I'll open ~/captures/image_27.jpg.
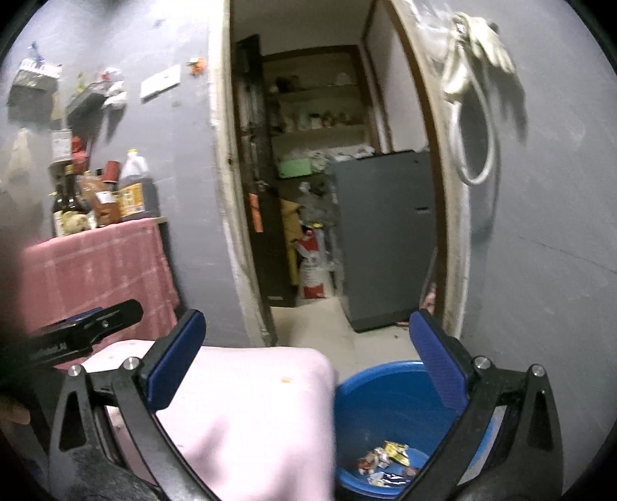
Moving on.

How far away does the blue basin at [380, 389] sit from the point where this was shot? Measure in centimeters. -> The depth of the blue basin at [380, 389] is 36.9 centimetres.
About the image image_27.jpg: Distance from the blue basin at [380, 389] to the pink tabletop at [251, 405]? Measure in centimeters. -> The 3D distance between the pink tabletop at [251, 405] and the blue basin at [380, 389] comes to 26.4 centimetres.
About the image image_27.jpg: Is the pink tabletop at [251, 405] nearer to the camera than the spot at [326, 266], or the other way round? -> Of the spot at [326, 266] and the pink tabletop at [251, 405], the shallower in depth is the pink tabletop at [251, 405].
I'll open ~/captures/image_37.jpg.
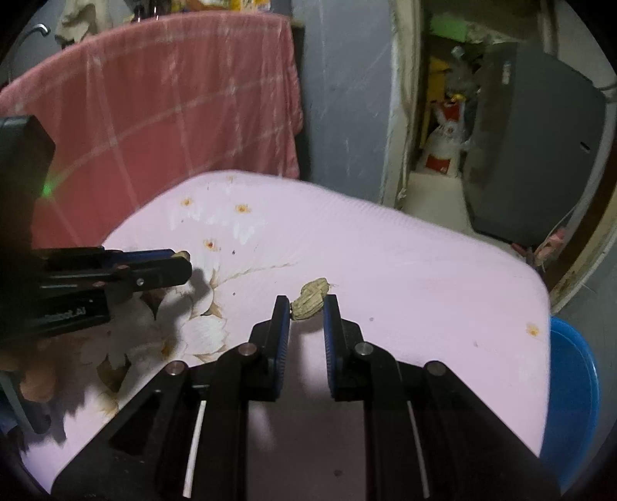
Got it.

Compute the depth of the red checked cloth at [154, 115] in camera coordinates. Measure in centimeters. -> The red checked cloth at [154, 115] is at a depth of 22.6 centimetres.
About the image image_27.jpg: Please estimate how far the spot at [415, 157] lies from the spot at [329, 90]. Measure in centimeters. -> The spot at [415, 157] and the spot at [329, 90] sit about 121.4 centimetres from each other.
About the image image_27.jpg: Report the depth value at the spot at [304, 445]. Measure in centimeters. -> The spot at [304, 445] is at a depth of 16.6 centimetres.
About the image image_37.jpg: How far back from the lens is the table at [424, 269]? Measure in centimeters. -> The table at [424, 269] lies at roughly 16.2 centimetres from the camera.
